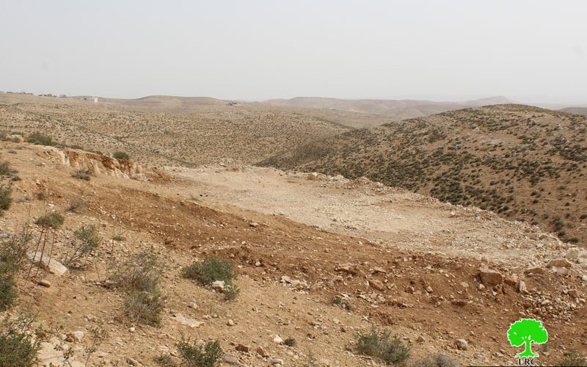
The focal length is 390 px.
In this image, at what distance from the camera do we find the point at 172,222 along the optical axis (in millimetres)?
9453

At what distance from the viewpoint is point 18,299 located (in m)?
4.71

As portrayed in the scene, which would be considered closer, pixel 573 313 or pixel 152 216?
pixel 573 313

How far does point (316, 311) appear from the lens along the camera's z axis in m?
6.63

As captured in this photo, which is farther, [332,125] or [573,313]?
[332,125]

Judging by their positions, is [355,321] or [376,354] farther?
[355,321]

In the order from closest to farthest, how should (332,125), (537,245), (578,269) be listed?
(578,269) < (537,245) < (332,125)

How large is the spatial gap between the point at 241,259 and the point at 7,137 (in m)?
12.2

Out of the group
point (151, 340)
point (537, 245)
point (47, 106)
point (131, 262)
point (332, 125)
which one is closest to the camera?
point (151, 340)

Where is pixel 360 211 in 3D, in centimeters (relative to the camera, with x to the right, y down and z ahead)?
(278, 114, 1636)

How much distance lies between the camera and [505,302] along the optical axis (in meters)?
7.62

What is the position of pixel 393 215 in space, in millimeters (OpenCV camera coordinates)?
(4041, 1288, 15922)

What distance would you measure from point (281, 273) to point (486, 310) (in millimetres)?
3926

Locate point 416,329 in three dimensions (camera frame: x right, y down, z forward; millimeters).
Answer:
(2020, 2405, 6484)

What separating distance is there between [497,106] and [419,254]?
3650cm

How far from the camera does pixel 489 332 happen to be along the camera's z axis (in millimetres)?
6641

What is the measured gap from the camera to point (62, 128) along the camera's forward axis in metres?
38.2

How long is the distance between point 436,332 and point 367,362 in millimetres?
1766

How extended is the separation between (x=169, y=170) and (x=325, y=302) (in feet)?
53.0

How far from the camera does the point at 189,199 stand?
12.5m

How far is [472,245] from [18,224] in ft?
38.1

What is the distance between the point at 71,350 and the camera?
395 centimetres

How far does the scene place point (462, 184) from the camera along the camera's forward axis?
24.2 metres
